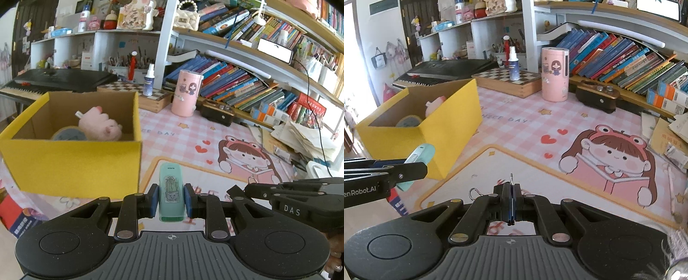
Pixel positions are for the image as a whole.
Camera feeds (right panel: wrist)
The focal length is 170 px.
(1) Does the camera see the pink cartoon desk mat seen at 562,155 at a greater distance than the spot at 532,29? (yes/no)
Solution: no
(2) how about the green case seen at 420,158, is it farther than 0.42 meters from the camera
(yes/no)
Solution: no
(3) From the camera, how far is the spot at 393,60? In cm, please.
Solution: 184.2 centimeters
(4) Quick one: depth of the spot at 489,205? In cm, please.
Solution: 9.1 centimeters
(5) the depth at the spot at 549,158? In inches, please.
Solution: 12.7 inches
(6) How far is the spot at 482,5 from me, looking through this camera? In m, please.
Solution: 0.655 meters
